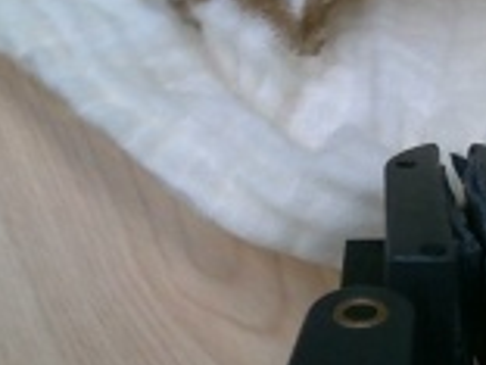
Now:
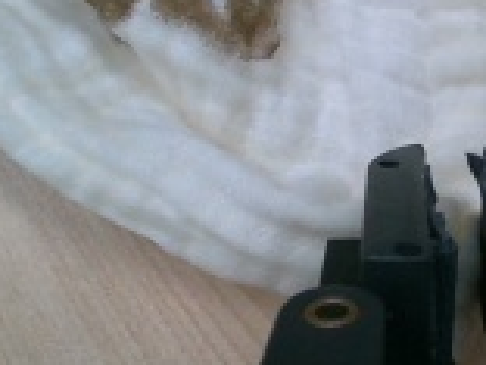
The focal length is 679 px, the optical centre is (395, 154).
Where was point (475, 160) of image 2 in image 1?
on the gripper
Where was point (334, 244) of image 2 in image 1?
on the gripper
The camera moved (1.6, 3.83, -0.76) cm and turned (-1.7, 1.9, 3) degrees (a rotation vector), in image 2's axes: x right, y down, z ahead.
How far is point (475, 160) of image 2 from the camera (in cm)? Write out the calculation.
Match in image 1: it moves with the camera, so can't triangulate
Depth ≈ 10.0 cm
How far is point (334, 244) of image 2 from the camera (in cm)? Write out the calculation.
Match in image 1: it moves with the camera, so can't triangulate
Depth ≈ 8.7 cm
